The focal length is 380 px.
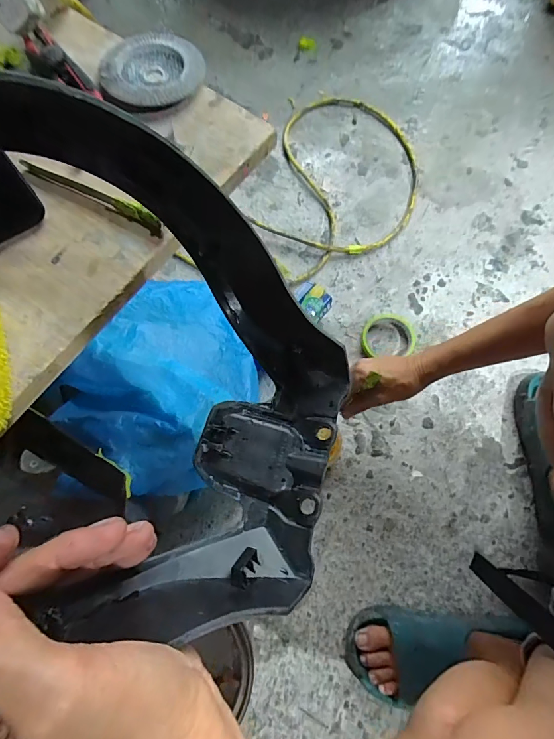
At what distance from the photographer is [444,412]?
0.646m

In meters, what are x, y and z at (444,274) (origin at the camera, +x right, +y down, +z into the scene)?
(0.313, -0.177, 0.716)

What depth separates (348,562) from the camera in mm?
583

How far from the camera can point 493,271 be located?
715 millimetres

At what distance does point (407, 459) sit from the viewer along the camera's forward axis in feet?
2.051

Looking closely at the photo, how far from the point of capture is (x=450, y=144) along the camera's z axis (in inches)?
31.19

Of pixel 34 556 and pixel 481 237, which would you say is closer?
pixel 34 556

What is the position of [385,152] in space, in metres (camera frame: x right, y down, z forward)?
(0.223, -0.448, 0.791)

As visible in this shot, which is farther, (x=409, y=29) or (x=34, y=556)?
(x=409, y=29)

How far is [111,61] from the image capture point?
1.167 ft

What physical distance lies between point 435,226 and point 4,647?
821mm

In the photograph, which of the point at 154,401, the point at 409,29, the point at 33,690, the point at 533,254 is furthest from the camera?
the point at 409,29

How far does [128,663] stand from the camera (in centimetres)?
12.7

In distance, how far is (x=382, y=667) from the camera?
51.4 centimetres

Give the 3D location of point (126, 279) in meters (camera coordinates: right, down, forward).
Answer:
(-0.118, -0.070, 0.300)

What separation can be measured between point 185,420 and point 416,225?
57.8 centimetres

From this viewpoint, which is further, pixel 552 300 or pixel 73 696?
pixel 552 300

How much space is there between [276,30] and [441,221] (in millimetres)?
631

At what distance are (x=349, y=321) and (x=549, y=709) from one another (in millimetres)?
540

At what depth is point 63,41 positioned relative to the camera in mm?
378

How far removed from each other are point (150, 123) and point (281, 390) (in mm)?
278

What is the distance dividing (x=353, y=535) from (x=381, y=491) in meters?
0.081

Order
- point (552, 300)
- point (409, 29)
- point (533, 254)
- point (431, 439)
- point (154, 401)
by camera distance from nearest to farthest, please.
point (552, 300) < point (154, 401) < point (431, 439) < point (533, 254) < point (409, 29)
